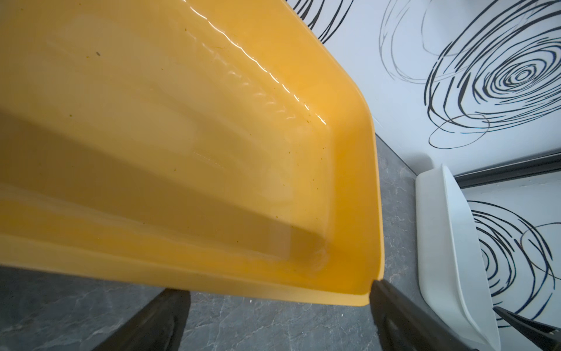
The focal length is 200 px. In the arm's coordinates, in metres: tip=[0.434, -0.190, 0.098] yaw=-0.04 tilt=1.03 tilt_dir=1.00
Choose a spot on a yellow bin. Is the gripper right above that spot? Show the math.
Yellow bin: pixel (190, 166)
Going straight down, the gripper lands at: (211, 276)
Error right in the image ≈ -0.028 m
Error up in the image ≈ 0.081 m
Image right, in the arm's axes = (cos(yaw), sin(yaw)) = (cos(-0.04), sin(-0.04)) = (0.999, -0.040)
Image up, in the arm's axes = (-sin(yaw), cos(yaw)) = (0.040, 0.999)
Move = error right × image right + error up × image up = -0.028 × (0.999, -0.040) + 0.081 × (0.040, 0.999) = (-0.025, 0.082) m
Target = tip + move = (0.434, -0.190) + (-0.025, 0.082) = (0.409, -0.108) m
Distance to move = √((-0.025)² + 0.082²) = 0.086 m
Lined up (within 0.02 m)? 0.086 ≥ 0.02, so no
